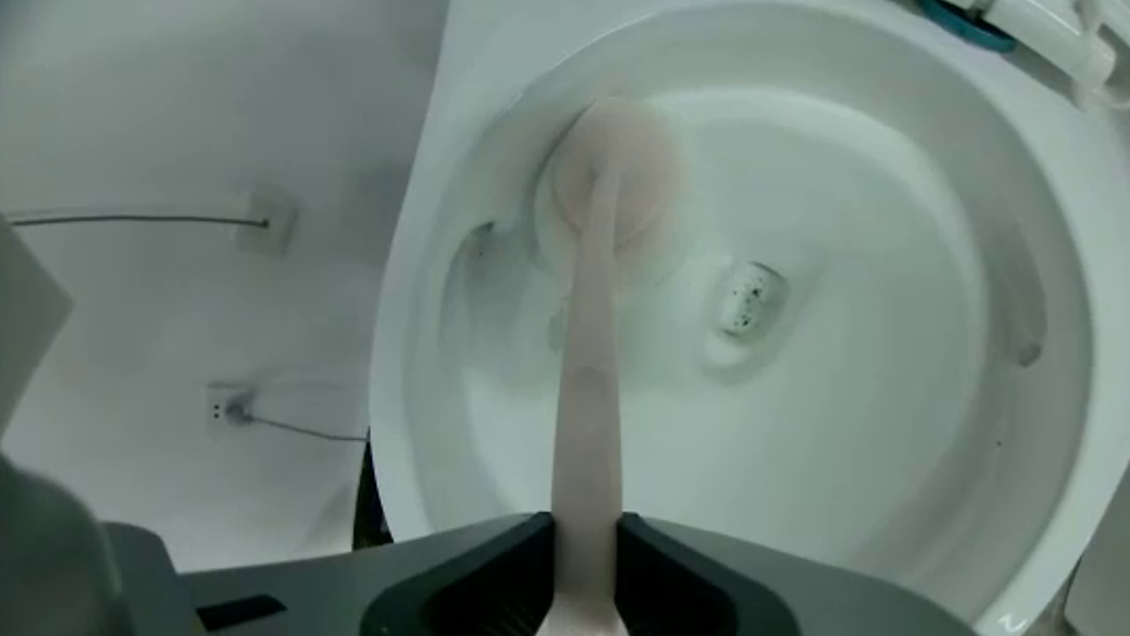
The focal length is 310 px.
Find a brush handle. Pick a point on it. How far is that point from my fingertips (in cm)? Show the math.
Where the fingertips would meet: pixel (572, 510), depth ≈ 10.7 cm
Brush handle: pixel (586, 468), depth ≈ 10.8 cm
Forward = object depth − fingertip depth = 10.8 − 10.7 = 0.1 cm
Right of the fingertips ≈ 0.5 cm
Down from the fingertips ≈ -1.5 cm
Straight-line distance = √(forward² + right² + down²) = √(0.1² + 0.5² + (-1.5)²) = 1.6 cm
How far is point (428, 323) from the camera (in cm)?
17.7
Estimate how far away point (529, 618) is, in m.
0.09
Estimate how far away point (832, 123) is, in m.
0.13
